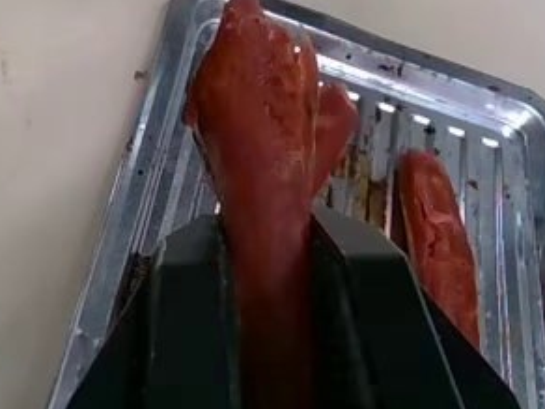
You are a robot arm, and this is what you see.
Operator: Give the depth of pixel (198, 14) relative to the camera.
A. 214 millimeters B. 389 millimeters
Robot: A.
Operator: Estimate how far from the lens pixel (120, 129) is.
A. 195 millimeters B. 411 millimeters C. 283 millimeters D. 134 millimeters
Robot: A.
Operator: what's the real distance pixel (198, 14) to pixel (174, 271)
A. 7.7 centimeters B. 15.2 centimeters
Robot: B.
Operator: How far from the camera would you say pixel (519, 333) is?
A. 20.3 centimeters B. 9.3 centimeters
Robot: A.
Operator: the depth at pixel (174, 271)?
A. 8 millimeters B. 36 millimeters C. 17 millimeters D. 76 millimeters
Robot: D.
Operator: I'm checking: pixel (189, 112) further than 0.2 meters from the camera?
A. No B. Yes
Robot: A.
